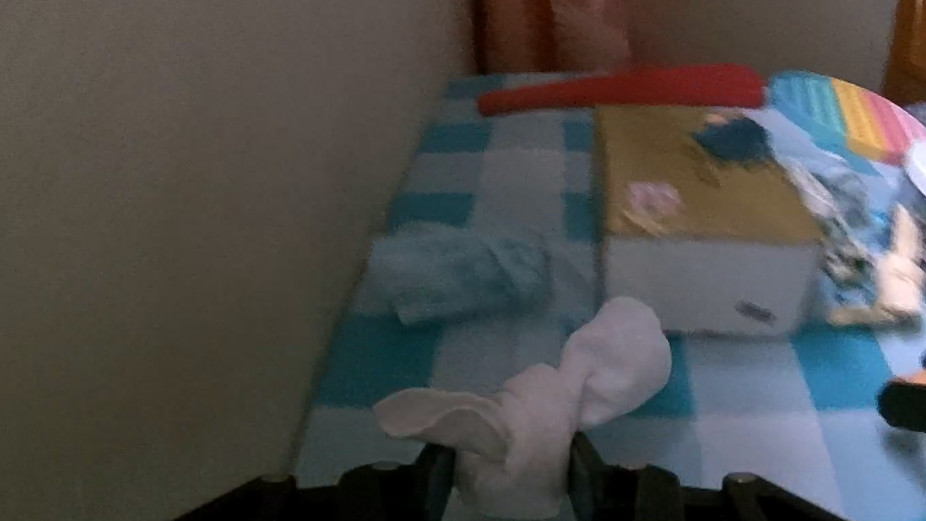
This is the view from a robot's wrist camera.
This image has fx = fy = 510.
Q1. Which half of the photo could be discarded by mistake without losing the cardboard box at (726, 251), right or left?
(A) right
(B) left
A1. B

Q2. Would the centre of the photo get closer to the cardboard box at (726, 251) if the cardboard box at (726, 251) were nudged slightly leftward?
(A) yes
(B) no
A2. A

